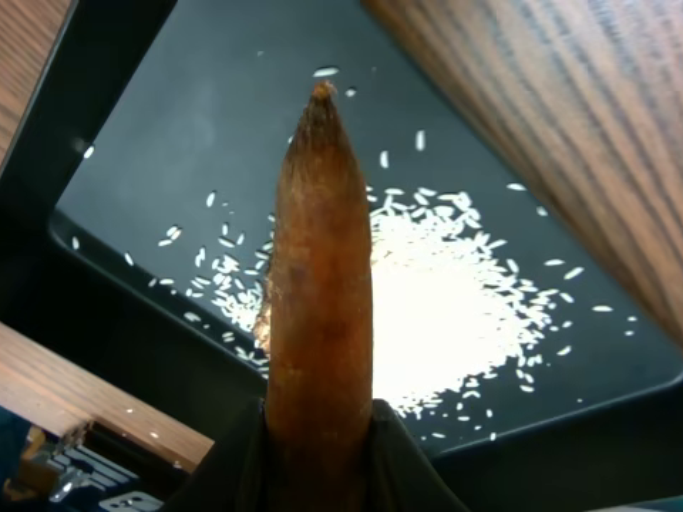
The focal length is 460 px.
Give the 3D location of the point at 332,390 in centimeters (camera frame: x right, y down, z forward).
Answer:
(-0.2, 2.1, 7.2)

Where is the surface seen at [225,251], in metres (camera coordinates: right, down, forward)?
(-0.049, -0.002, 0.191)

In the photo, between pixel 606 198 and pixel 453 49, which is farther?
pixel 606 198

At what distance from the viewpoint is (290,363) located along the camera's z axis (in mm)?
72

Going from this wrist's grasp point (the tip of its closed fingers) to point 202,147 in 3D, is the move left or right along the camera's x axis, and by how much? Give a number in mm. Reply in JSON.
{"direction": "left", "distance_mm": 43}

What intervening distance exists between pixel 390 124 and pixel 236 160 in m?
0.055

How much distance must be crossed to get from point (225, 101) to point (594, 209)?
0.424 ft

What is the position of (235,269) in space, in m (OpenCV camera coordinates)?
(-0.046, 0.006, 0.197)

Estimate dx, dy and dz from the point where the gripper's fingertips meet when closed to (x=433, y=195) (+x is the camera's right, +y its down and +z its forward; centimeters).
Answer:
(3.8, -5.5, 6.7)

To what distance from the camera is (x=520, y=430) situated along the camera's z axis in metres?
0.250

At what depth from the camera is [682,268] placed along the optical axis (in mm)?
173

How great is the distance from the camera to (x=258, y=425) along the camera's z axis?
79 mm

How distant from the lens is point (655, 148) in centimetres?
14.6

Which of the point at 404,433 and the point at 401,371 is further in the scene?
the point at 401,371

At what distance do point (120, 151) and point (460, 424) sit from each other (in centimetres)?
21.5

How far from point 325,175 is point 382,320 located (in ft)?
0.475

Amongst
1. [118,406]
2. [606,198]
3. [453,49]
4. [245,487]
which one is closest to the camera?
[245,487]

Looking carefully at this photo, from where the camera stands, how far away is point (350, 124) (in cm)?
14.8

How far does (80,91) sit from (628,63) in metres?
0.155

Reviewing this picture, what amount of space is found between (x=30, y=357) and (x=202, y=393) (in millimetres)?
137

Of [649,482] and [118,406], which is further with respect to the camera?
[118,406]

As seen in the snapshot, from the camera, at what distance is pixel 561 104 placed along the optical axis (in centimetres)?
14.0

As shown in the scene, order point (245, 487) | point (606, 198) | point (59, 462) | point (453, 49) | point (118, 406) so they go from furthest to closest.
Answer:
point (59, 462)
point (118, 406)
point (606, 198)
point (453, 49)
point (245, 487)

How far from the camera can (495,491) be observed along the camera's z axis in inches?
9.79

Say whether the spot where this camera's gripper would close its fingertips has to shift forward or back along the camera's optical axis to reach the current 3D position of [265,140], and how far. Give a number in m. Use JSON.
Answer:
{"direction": "forward", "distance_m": 0.060}

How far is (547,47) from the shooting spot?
0.427 ft

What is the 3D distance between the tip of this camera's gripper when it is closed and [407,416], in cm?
17.5
